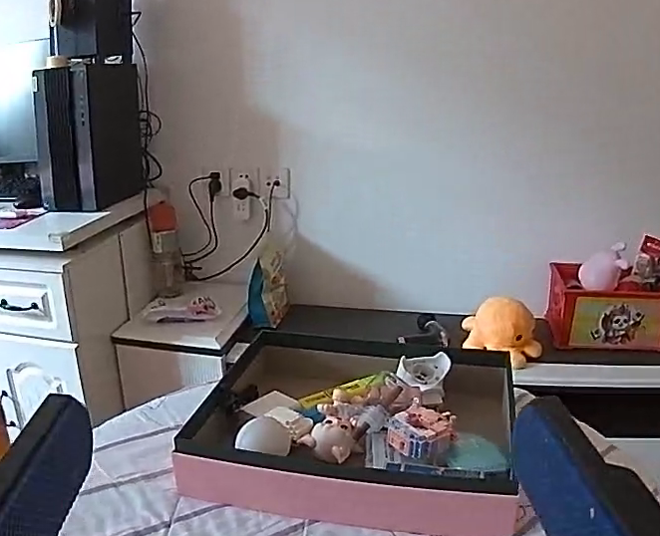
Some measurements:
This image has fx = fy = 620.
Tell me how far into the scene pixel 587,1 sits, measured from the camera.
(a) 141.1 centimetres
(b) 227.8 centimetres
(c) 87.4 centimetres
(a)
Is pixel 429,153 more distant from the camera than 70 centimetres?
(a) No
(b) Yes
(b)
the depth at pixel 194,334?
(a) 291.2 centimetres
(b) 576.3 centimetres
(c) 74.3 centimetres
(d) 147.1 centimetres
(d)
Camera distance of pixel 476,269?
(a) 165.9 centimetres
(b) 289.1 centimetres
(a)
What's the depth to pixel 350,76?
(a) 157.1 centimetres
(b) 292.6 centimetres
(a)
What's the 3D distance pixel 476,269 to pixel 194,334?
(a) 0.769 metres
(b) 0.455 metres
(a)
